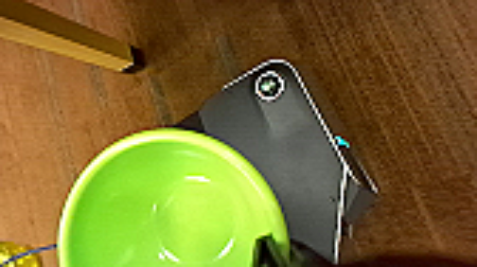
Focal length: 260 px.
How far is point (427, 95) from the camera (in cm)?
62.5
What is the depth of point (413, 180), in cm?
64.1
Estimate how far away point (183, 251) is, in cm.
15.7
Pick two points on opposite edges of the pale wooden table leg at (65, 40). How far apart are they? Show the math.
True span ≈ 9.0 cm
Edge pixels: (61, 53), (71, 23)
Span in the image = √((71 - 61)² + (53 - 23)²) = 32 px
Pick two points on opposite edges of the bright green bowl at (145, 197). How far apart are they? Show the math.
True span ≈ 11.3 cm
Edge pixels: (69, 197), (273, 197)
Span in the image = 273 - 69 = 204 px
